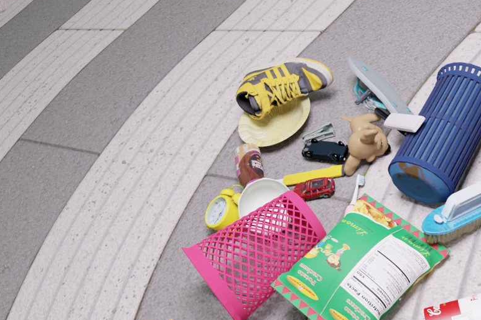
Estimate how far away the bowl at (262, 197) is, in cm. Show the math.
Edge pixels: (265, 177), (265, 234)
True size across the view ≈ 11.6 cm
Size in the image = 234 - 177 = 57 px
Focal length ≈ 570 px
Distance = focal length × true size / size in the image = 570 × 11.6 / 57 = 116.0 cm
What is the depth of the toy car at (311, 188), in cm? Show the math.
Edge pixels: (293, 191), (335, 185)
True size across the view ≈ 8.9 cm
Size in the image = √((335 - 293)² + (191 - 185)²) = 42 px
Distance = focal length × true size / size in the image = 570 × 8.9 / 42 = 120.8 cm
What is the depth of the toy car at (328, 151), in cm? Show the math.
Edge pixels: (303, 148), (348, 154)
True size across the view ≈ 9.9 cm
Size in the image = √((348 - 303)² + (154 - 148)²) = 45 px
Distance = focal length × true size / size in the image = 570 × 9.9 / 45 = 125.4 cm
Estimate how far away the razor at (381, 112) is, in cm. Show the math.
Edge pixels: (355, 100), (408, 133)
True size across the view ≈ 12.7 cm
Size in the image = √((408 - 355)² + (133 - 100)²) = 62 px
Distance = focal length × true size / size in the image = 570 × 12.7 / 62 = 116.8 cm
